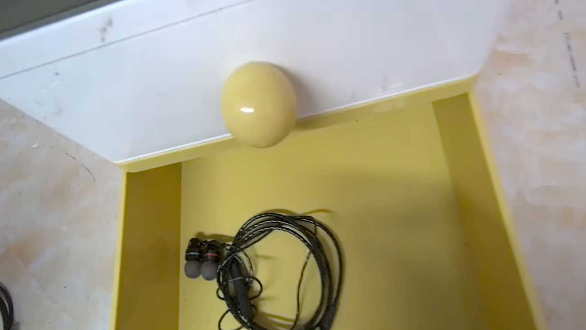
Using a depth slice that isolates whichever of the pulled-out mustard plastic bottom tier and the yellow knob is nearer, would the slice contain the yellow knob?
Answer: yes
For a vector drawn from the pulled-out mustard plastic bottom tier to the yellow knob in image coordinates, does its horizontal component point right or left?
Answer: left
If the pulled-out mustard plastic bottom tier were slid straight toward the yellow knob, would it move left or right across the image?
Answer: left
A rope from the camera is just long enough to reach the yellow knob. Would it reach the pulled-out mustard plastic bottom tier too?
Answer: no
